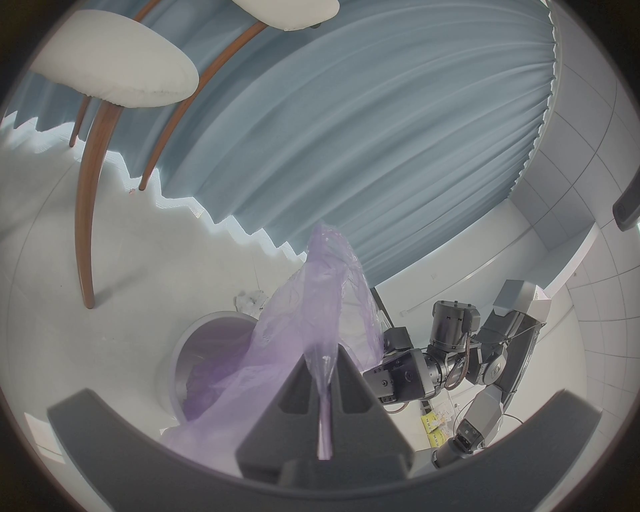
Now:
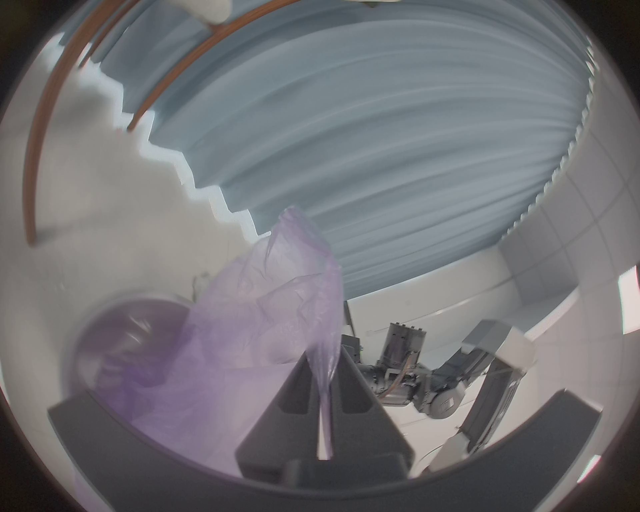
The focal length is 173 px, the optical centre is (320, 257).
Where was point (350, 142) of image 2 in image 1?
[335, 147]
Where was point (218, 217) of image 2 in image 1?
[239, 241]
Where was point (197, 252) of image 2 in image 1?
[230, 276]
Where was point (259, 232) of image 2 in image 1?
[277, 244]
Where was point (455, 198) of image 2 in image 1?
[450, 165]
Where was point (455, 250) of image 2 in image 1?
[467, 213]
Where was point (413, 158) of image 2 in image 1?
[397, 141]
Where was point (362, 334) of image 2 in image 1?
[396, 316]
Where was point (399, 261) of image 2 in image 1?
[414, 237]
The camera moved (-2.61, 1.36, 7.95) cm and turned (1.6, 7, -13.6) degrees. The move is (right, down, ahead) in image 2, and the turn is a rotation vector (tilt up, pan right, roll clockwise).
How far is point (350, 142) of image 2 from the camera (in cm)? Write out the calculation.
In image 1: (335, 147)
Lens distortion: too large to triangulate
Depth ≈ 53.0 cm
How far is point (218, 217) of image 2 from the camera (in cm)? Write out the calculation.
In image 1: (239, 241)
Lens distortion: too large to triangulate
Depth ≈ 63.1 cm
